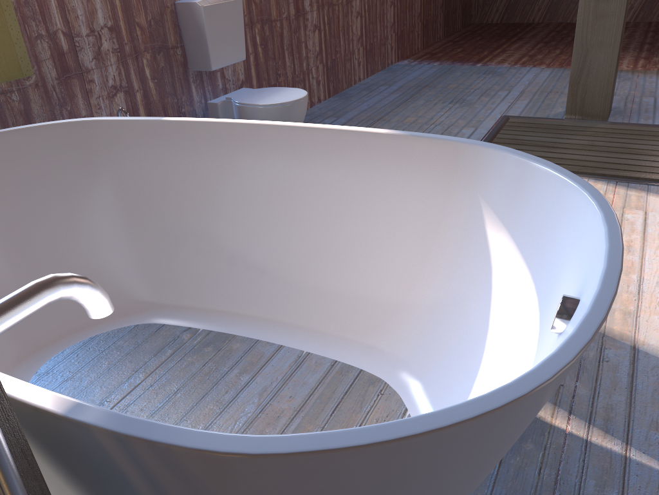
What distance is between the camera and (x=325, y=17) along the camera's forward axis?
440 centimetres

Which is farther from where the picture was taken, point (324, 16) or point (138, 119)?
point (324, 16)

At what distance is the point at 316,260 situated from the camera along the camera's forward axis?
180cm

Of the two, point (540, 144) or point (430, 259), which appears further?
point (540, 144)

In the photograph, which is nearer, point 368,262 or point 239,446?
point 239,446

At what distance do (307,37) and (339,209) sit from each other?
289 centimetres

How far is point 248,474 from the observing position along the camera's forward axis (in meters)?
0.65

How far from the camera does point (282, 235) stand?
1836 mm

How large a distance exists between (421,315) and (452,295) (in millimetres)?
129

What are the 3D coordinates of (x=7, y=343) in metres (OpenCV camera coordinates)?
(-1.03, 0.31, 1.83)

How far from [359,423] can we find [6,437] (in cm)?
107

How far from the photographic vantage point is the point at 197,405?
162 cm

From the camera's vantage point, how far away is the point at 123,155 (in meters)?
1.96

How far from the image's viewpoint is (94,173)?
1992 mm

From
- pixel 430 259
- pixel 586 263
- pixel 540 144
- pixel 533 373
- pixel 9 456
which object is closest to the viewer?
pixel 9 456

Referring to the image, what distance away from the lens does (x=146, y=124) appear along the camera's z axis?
6.26ft

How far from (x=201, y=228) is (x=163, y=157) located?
0.88ft

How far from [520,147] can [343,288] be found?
1.97 meters

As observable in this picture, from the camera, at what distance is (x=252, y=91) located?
3322mm

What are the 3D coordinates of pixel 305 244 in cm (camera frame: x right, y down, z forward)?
(-8, -1, 181)

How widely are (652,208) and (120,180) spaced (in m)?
2.21

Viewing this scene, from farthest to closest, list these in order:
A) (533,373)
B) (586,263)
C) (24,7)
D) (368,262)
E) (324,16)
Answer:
(324,16) > (24,7) > (368,262) > (586,263) > (533,373)

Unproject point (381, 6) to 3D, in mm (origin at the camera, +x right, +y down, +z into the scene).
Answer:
(475, -2203, 5230)
